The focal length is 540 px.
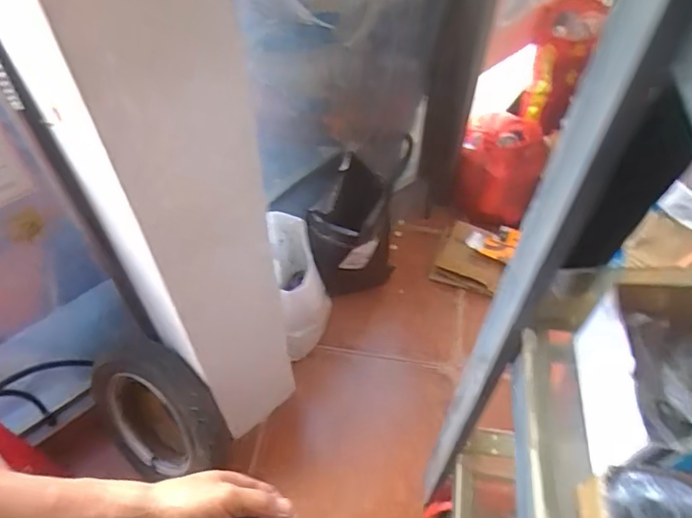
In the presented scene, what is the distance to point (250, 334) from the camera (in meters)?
1.072

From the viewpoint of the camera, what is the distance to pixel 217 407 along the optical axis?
1.076m

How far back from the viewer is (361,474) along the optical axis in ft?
4.228

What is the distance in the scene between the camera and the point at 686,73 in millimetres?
343

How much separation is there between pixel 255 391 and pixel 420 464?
453mm

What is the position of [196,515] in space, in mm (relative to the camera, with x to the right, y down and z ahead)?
(-113, 193, 400)

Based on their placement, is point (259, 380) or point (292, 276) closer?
point (259, 380)

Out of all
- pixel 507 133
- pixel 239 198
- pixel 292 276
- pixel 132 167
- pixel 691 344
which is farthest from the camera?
pixel 507 133

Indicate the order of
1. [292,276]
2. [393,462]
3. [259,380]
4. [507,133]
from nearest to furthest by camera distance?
[259,380]
[393,462]
[292,276]
[507,133]

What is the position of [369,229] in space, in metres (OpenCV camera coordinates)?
(0.059, -0.073, 1.352)

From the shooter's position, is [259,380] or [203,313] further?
[259,380]

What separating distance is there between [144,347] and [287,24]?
69.7 centimetres

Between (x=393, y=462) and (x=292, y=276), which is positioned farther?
(x=292, y=276)

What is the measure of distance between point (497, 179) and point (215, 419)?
108.7 cm

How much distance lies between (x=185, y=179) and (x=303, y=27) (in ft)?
1.632

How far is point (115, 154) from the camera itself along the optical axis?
1.999ft

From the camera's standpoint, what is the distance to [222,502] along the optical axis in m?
0.412

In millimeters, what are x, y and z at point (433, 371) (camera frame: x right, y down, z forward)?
(236, 304, 1433)

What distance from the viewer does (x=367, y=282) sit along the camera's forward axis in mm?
1513

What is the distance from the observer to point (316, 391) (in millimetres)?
1406

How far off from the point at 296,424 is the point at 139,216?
32.31 inches

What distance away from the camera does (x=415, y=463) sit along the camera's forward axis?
130.4cm

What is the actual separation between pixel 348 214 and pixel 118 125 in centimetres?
78.0
